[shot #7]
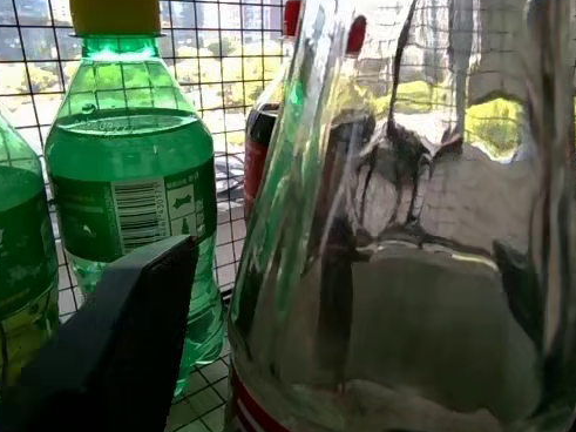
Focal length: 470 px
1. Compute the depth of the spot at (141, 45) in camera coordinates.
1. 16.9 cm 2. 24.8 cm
1
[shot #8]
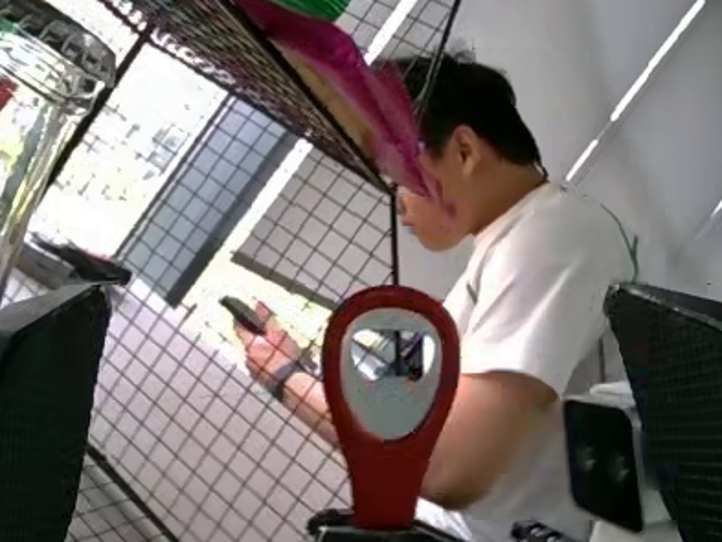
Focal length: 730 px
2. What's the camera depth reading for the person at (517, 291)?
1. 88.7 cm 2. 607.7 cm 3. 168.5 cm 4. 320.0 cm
1
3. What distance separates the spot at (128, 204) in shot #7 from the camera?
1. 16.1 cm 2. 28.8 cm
1
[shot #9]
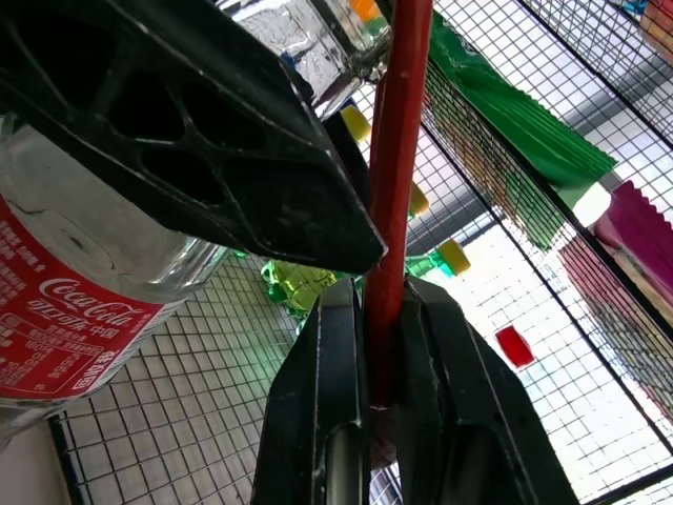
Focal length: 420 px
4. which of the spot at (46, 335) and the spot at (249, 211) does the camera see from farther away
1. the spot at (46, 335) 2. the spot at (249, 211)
1
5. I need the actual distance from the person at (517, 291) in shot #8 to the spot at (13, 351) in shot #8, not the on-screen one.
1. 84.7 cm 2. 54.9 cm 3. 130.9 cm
1
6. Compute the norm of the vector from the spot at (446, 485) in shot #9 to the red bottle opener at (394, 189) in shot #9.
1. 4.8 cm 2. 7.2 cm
1
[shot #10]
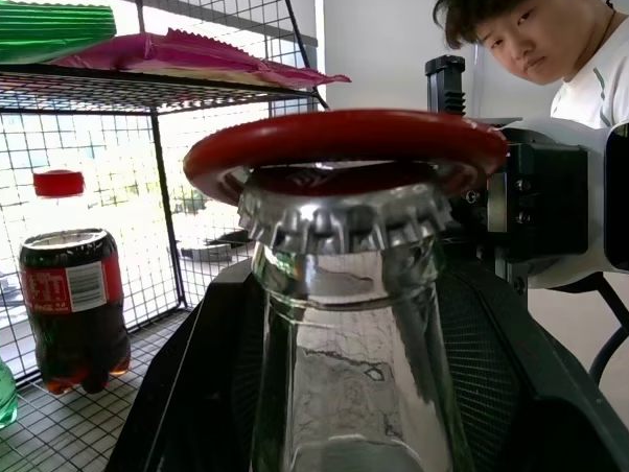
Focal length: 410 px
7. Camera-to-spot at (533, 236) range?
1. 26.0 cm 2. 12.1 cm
2
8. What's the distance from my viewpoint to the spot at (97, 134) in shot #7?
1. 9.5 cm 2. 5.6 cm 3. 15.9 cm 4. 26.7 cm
3
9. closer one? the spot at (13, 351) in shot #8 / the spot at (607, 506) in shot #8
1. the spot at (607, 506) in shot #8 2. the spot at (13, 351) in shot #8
2
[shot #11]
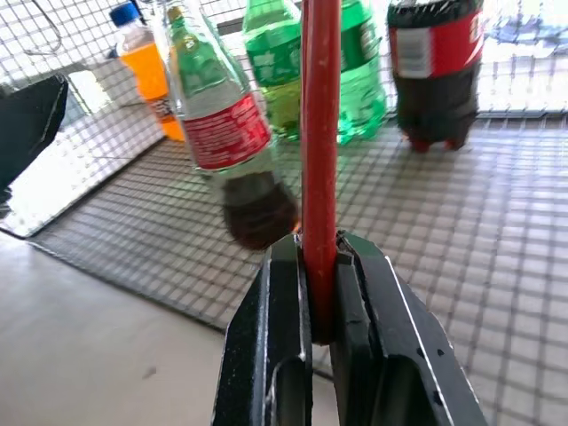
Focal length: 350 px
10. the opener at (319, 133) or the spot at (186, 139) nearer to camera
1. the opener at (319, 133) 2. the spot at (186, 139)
1
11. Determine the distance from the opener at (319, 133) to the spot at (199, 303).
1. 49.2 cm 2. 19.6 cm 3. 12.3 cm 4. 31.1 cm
2
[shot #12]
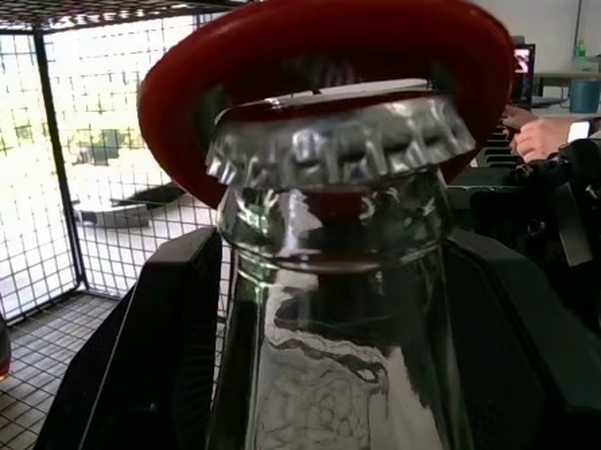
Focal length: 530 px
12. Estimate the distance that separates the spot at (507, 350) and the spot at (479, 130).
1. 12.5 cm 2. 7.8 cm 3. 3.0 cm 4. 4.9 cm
3
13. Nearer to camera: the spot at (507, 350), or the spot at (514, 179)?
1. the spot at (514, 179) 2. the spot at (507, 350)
2
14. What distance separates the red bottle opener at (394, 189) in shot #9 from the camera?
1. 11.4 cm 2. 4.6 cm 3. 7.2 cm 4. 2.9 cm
3
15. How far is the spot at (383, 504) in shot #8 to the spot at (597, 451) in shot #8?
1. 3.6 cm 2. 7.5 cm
2
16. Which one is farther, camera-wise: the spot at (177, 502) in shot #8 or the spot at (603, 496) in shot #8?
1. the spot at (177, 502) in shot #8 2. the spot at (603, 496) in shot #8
1
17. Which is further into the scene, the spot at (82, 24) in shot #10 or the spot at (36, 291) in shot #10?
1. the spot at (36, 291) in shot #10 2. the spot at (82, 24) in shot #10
1
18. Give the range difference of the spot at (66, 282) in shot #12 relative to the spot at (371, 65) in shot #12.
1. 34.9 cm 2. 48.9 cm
1
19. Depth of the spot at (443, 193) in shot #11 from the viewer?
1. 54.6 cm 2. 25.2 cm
2
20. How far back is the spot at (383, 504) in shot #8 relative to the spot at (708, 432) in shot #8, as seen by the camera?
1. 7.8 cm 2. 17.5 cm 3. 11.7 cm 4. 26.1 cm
3
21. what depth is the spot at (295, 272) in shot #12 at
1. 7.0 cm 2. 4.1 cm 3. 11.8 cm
1
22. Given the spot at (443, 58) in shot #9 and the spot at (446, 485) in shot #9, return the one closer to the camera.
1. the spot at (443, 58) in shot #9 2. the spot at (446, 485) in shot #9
2
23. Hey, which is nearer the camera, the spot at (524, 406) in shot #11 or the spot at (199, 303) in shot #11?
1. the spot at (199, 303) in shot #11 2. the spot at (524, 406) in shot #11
2
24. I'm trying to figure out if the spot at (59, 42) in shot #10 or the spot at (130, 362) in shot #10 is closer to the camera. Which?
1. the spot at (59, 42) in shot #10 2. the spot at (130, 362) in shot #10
1
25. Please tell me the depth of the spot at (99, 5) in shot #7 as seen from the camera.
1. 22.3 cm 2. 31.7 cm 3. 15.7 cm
3
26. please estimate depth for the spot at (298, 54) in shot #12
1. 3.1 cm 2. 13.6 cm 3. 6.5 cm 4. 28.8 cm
3
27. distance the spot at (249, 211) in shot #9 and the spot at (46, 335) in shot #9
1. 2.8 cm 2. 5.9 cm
2
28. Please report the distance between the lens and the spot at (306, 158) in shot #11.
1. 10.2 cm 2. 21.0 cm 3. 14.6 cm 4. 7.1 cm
4
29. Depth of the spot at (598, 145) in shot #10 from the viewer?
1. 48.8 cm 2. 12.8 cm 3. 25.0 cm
2
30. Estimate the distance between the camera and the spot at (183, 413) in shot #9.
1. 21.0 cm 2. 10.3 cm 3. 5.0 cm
1
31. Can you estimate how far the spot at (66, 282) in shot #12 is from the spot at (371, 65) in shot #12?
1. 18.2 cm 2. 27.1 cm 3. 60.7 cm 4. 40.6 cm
4
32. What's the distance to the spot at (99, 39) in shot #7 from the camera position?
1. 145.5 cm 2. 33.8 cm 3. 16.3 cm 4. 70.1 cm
3
